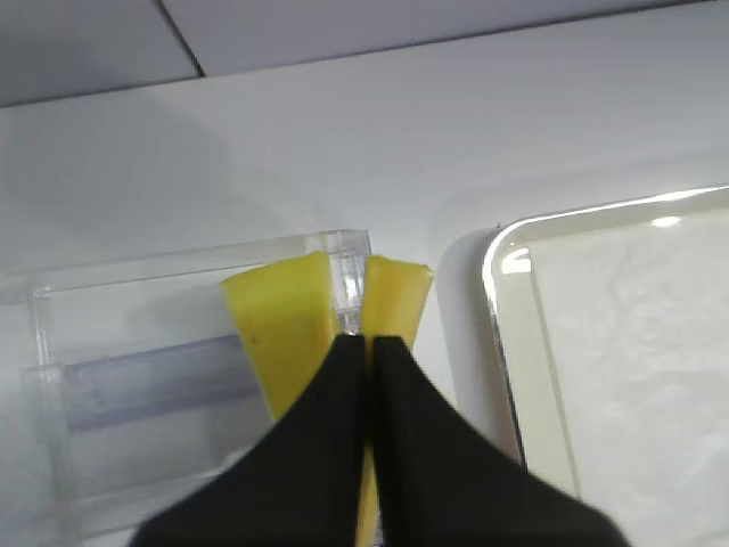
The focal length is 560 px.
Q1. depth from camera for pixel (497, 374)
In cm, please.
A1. 30.3 cm

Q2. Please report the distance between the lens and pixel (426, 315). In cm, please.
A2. 30.4 cm

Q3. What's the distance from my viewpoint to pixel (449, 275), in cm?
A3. 30.6 cm

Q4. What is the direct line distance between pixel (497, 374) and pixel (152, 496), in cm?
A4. 19.1 cm

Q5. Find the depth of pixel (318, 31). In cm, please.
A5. 28.7 cm

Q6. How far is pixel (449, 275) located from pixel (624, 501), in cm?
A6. 15.1 cm

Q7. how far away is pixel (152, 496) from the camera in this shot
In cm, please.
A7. 29.1 cm

